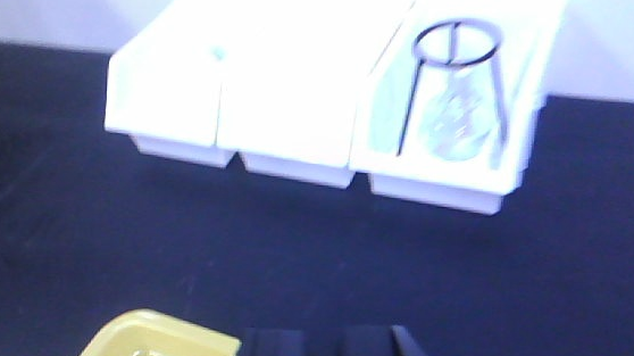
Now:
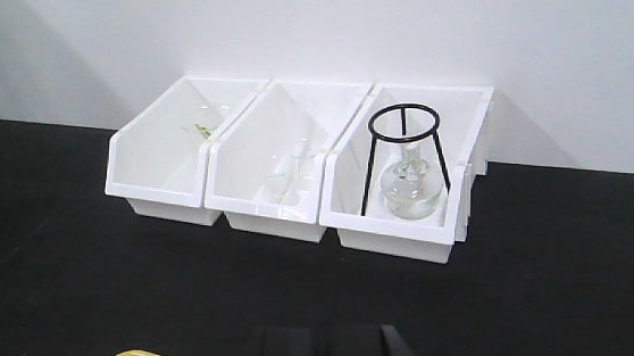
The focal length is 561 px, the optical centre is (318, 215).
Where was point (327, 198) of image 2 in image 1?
[360, 137]
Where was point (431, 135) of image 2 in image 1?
[488, 60]
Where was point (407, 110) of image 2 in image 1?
[460, 28]
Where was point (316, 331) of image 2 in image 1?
[346, 292]
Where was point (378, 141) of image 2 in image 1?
[423, 67]
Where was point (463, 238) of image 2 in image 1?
[519, 185]
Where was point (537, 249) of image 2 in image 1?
[606, 199]
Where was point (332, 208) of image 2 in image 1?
[364, 149]
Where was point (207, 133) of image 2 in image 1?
[219, 57]
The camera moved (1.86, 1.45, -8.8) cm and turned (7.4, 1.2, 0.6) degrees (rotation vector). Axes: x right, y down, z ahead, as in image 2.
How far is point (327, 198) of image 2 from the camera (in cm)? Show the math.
Match in image 1: (360, 137)
Lens distortion: small
Without the rotation = (360, 137) rotated by (-7.4, -1.2, -0.6) degrees = (347, 210)
Shift in x = 347 - 327 = 20 px
Pixels from centre = 347 - 318 = 29 px
Depth = (focal length * move right - pixels from centre * move ahead) / shift = (561 * 1.86 - 29 * (-8.8)) / 20 = (1043.46 - (-255.2)) / 20 = 1298.66 / 20 = 64.9 cm
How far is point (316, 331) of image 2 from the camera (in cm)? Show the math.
Match in image 1: (346, 292)
Lens distortion: small
Without the rotation = (346, 292) rotated by (-7.4, -1.2, -0.6) degrees = (336, 367)
Shift in y = 367 - 331 = 36 px
Pixels from centre = 367 - 215 = 152 px
Depth = (focal length * move down - pixels from centre * move ahead) / shift = (561 * 1.45 - 152 * (-8.8)) / 36 = (813.45 - (-1337.6)) / 36 = 2151.05 / 36 = 59.8 cm
